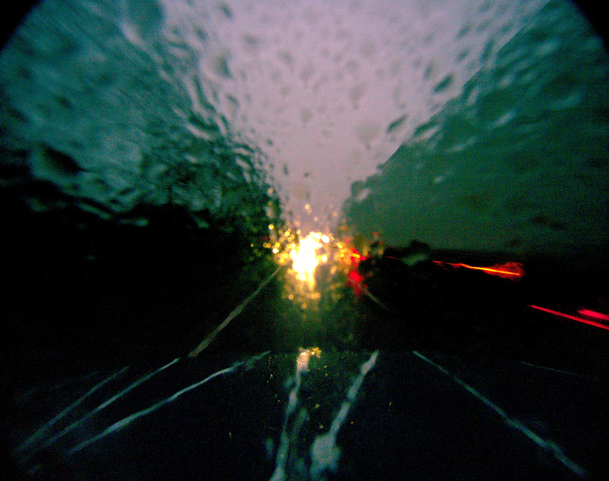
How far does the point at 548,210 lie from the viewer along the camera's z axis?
216 cm

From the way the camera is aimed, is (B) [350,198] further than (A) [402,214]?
Yes

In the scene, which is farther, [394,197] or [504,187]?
[394,197]

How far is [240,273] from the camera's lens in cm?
1309

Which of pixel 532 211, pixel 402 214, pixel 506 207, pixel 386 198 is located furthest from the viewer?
pixel 386 198

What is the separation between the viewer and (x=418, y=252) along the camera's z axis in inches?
178

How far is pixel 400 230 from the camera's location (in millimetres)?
5569

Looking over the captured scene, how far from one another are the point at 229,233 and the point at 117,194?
1194 centimetres

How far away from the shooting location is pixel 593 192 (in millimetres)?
1811

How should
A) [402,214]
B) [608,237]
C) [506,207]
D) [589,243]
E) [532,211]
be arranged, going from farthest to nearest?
[402,214], [506,207], [532,211], [589,243], [608,237]

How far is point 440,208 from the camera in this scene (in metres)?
3.89

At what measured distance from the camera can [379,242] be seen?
7.18 m

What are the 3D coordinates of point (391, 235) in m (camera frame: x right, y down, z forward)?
(2.44, -0.20, 6.08)

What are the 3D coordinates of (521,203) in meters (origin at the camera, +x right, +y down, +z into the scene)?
(2.48, -0.45, 2.45)

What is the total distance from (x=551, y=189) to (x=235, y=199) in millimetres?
23270

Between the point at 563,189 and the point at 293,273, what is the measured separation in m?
9.83

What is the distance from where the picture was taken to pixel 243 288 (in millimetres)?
8857

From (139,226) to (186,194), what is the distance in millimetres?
5239

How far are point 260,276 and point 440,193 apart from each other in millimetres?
9430

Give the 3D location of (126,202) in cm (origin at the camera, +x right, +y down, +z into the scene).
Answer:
(-889, -199, 1058)

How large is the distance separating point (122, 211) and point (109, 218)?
3.02 metres

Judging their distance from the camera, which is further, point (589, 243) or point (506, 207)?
point (506, 207)

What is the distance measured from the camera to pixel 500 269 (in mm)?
2609
